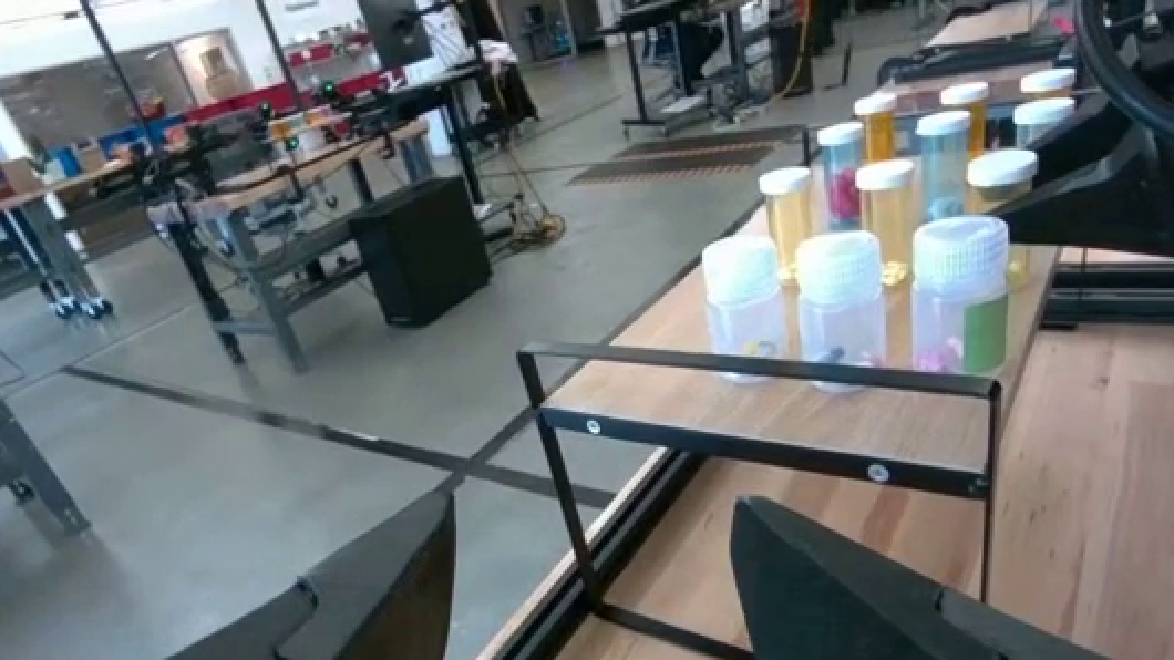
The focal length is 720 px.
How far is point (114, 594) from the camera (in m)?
2.027
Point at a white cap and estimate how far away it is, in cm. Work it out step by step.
Pixel: (840, 255)
Edge pixels: (800, 266), (880, 266)
Size in pixels = 880 − 800 = 80 px
True size ≈ 3.1 cm
Depth = focal length × true size / size in pixels = 720 × 3.1 / 80 = 27.9 cm
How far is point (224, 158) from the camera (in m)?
3.239
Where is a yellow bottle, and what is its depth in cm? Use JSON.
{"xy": [964, 98], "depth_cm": 44.5}
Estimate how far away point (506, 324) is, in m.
3.055
